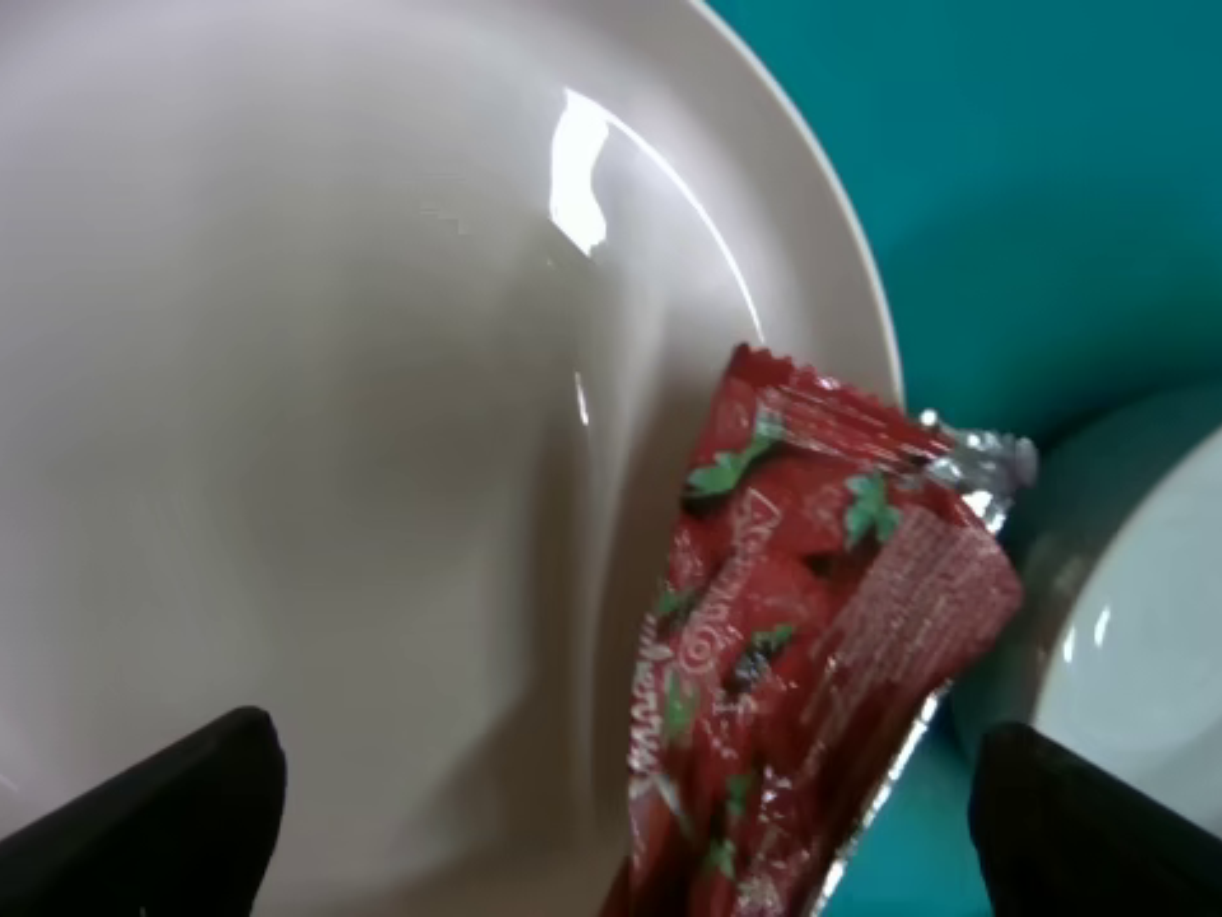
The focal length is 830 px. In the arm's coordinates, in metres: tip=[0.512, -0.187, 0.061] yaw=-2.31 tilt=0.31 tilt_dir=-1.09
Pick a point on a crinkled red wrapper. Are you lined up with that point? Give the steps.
Crinkled red wrapper: at (841, 584)
Going straight down, the gripper lands at: (590, 592)
Gap right in the picture ≈ 0.034 m
Gap up in the picture ≈ 0.012 m
Picture right, in the arm's axes = (cos(yaw), sin(yaw)) = (cos(-2.31), sin(-2.31)) = (-0.674, -0.739)
Picture up, in the arm's axes = (-sin(yaw), cos(yaw)) = (0.739, -0.674)
Move = gap right × picture right + gap up × picture up = 0.034 × (-0.674, -0.739) + 0.012 × (0.739, -0.674) = (-0.014, -0.033) m
Goal = tip + move = (0.512, -0.187) + (-0.014, -0.033) = (0.498, -0.220) m
Distance to move = √((-0.014)² + (-0.033)²) = 0.036 m
Lined up (within 0.02 m)? 0.036 ≥ 0.02, so no
